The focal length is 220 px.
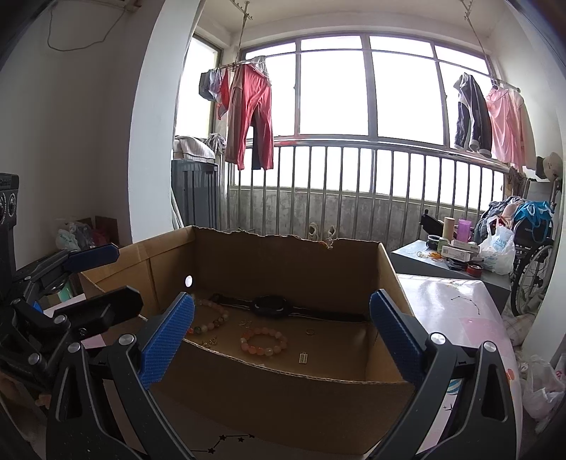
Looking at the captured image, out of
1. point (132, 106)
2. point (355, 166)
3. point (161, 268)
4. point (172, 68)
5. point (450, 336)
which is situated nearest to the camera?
point (450, 336)

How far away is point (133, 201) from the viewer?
0.90 m

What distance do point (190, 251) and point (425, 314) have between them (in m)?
0.41

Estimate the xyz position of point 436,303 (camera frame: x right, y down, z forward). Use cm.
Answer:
(27.2, 11.9, 29.7)

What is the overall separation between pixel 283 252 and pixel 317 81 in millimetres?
2229

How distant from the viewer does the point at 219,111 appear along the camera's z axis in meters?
1.57

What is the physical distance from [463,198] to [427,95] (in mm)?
1052

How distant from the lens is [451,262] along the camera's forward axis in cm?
66.7

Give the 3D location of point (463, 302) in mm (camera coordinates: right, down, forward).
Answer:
(331, 123, 278)

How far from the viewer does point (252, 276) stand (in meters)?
0.36

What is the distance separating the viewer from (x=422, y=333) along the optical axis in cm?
7.5

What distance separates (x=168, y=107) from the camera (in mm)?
970

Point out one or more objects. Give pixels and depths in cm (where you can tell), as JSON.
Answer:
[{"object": "white plastic bag", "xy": [498, 247]}, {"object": "pink bead bracelet", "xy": [263, 341]}, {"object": "small ring", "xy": [310, 331]}, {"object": "longer mixed-bead bracelet", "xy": [212, 320]}, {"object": "wheelchair", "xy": [530, 269]}, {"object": "grey cabinet", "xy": [436, 269], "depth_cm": 65.5}]

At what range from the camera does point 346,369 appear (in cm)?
21.2

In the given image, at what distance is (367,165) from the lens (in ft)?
5.78

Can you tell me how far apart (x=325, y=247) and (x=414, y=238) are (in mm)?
1780

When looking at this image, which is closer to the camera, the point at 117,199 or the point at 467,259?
the point at 467,259

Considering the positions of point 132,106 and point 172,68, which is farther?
point 172,68
